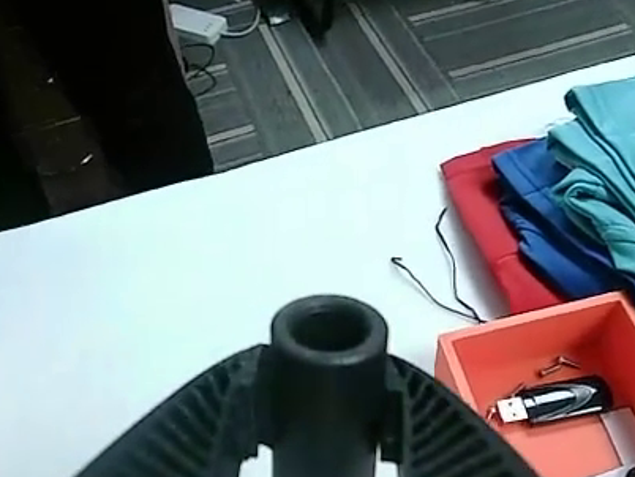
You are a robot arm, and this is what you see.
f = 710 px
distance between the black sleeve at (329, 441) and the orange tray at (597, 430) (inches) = 11.1
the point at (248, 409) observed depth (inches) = 4.9
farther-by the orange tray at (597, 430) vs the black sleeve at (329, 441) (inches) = 9.2
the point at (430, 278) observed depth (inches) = 16.9
